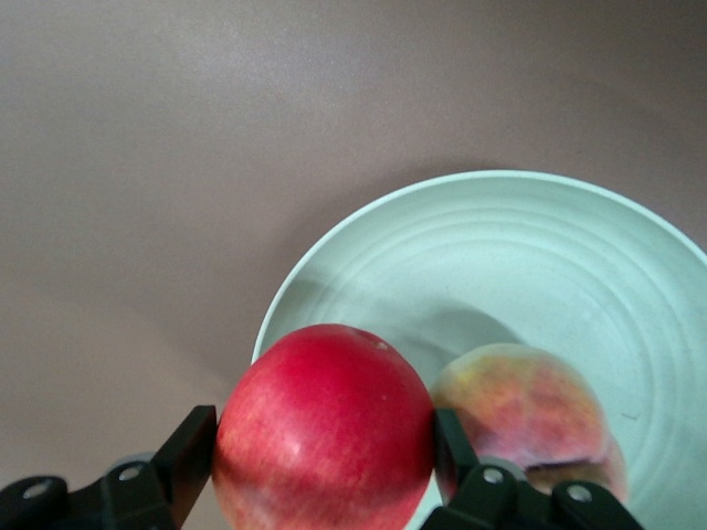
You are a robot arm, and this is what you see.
Q: What distance separates the surface at 35,71 from the camera?
A: Roughly 22 cm
Q: From where this photo was taken, how far away is the orange-pink peach near 530,414?
A: Roughly 15 cm
Q: how far away is the pomegranate near 323,426 from the orange-pink peach near 530,414
A: Roughly 8 cm
Q: Give me the depth of the surface at 180,142.
A: Roughly 21 cm
Q: Any idea how far the surface at 85,158 is from the surface at 518,144?
A: Roughly 22 cm
Q: For this photo, is the surface at 565,392 or the pomegranate near 323,426 closer to the camera?
A: The pomegranate near 323,426
Q: What's the camera's distance to the surface at 85,158?
A: Roughly 22 cm
Q: The surface at 518,144 is how far from the camera?
A: Roughly 19 cm
